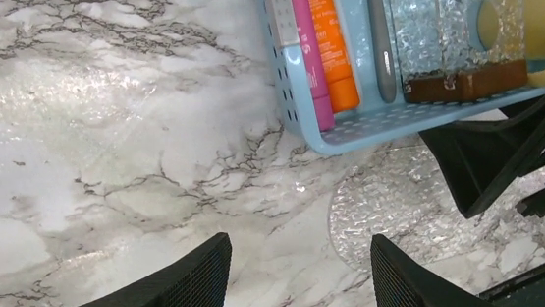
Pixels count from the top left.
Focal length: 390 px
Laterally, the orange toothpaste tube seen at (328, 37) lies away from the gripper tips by 1.4cm to the right.
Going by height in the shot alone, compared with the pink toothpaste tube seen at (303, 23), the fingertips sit lower.
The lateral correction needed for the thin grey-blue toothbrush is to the right.
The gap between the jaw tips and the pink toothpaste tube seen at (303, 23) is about 16.1cm.
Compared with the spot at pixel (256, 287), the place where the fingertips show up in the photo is higher.
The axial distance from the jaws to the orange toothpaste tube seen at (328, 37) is 16.8cm.
